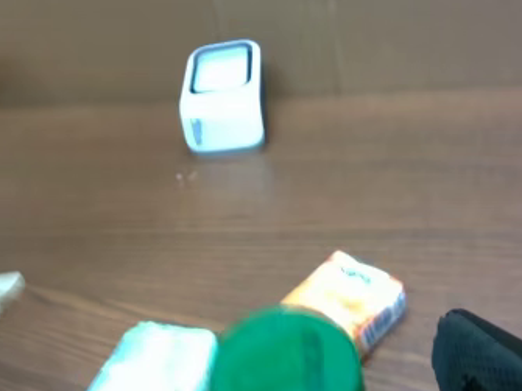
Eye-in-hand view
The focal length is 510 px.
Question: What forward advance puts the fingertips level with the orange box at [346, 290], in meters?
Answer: Around 0.180 meters to go.

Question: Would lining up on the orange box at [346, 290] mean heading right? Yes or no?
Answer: Yes.

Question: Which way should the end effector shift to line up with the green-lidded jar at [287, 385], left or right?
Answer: Right, no doubt.

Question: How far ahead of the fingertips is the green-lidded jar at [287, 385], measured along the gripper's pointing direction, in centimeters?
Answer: Close to 7.4 centimeters.

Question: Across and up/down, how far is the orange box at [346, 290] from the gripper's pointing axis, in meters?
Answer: The sideways and vertical offset from the gripper's axis to the orange box at [346, 290] is 0.094 meters to the right and 0.143 meters down.

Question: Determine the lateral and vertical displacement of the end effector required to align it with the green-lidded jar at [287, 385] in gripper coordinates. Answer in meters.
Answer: Go 0.037 meters to the right and 0.102 meters down.

